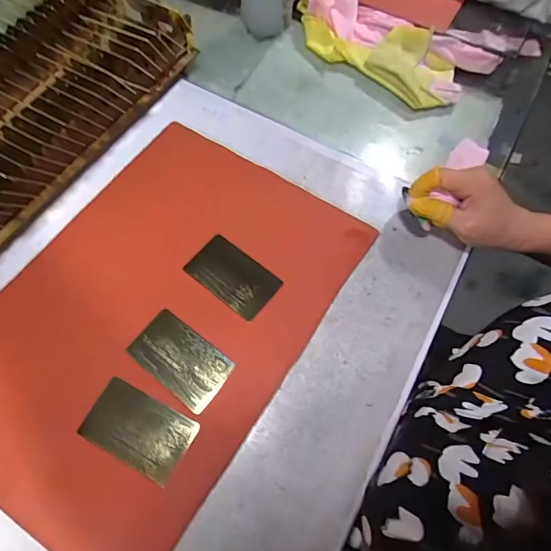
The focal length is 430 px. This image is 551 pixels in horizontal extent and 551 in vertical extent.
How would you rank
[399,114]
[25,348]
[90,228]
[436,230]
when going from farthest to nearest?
[399,114], [436,230], [90,228], [25,348]

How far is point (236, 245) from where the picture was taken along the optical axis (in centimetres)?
42.6

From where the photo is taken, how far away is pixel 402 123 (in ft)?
1.762

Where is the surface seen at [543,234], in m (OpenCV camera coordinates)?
(0.245, -0.038, 0.427)

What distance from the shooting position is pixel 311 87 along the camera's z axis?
1.827 ft

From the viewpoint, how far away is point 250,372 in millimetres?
383

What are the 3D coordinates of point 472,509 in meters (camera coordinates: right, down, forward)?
(0.084, 0.101, 0.197)

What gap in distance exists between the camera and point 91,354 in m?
0.366

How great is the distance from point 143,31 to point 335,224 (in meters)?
0.274

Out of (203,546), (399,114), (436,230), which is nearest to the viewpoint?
(203,546)

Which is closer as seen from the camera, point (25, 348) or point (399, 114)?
point (25, 348)

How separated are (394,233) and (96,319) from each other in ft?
1.002

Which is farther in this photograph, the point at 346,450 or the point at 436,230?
the point at 436,230

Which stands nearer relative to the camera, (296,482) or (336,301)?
(296,482)

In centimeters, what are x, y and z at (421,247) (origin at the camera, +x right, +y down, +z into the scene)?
(14.6, -2.9, 45.6)

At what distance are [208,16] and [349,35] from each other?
0.660 feet

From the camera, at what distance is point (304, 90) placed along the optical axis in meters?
0.553

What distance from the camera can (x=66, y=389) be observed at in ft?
1.147

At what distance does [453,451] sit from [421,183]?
0.279 metres

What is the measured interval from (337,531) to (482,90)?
53.9 cm

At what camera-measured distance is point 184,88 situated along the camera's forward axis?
527 mm

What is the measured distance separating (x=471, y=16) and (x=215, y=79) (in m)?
0.341

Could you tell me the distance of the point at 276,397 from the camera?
374 mm
